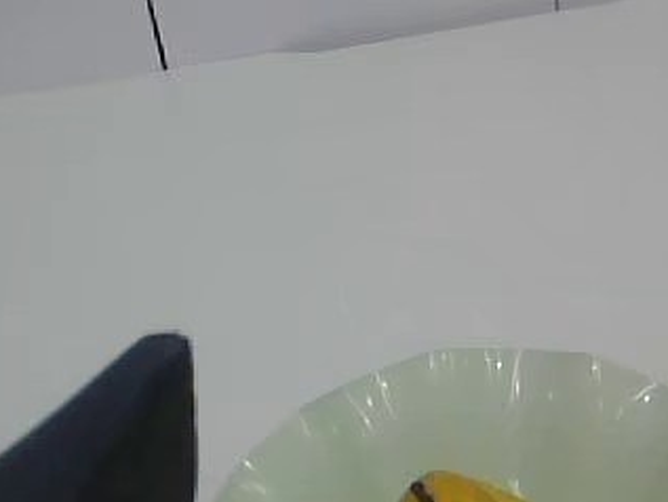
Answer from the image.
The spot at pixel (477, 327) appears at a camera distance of 59.0 centimetres.
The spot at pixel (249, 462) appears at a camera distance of 44.0 centimetres.
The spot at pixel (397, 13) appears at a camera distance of 99.2 centimetres.
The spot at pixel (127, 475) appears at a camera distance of 10.1 centimetres.
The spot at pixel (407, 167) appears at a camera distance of 76.8 centimetres.
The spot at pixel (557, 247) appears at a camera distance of 64.4 centimetres.
